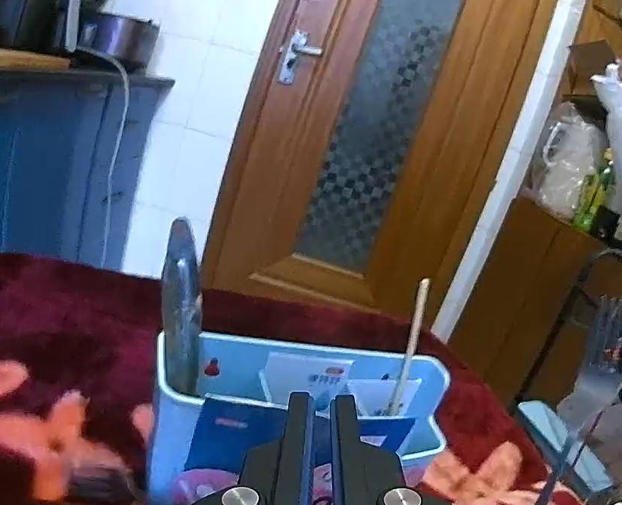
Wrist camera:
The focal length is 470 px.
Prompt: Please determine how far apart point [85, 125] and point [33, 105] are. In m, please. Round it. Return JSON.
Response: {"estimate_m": 0.26}

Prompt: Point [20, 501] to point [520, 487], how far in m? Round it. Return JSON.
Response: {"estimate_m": 0.43}

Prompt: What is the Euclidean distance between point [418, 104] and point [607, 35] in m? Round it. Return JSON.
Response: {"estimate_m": 0.71}

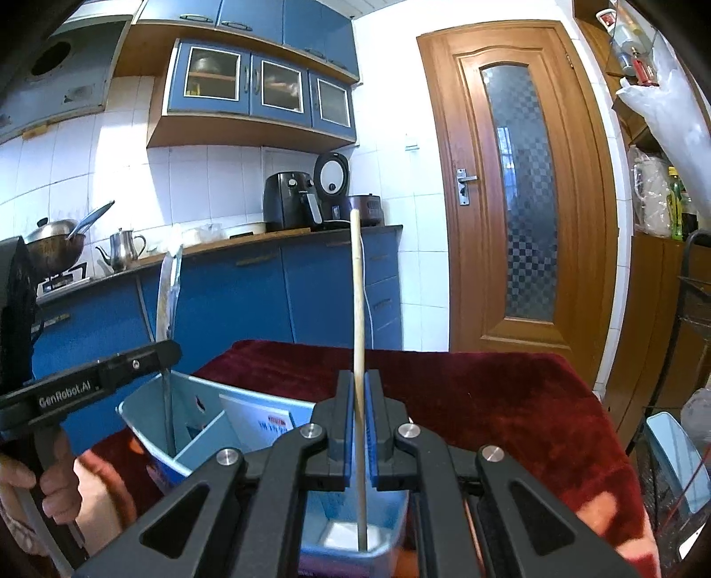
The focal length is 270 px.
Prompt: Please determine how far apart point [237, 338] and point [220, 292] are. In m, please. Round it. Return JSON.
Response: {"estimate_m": 0.15}

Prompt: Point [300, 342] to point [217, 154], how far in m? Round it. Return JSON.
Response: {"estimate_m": 1.00}

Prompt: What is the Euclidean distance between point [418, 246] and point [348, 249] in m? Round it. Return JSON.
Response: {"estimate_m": 0.46}

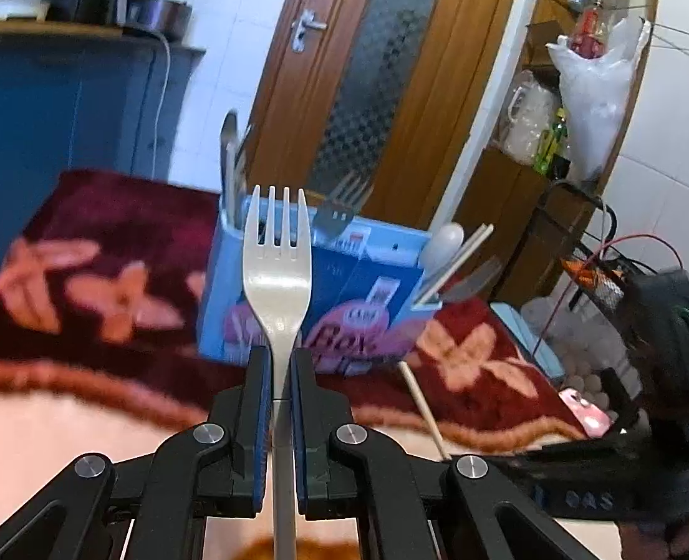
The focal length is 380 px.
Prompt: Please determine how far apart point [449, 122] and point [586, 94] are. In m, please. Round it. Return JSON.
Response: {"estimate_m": 0.86}

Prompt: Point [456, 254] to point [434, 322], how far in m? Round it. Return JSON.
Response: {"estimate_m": 0.13}

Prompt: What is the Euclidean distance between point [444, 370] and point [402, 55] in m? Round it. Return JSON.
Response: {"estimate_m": 1.36}

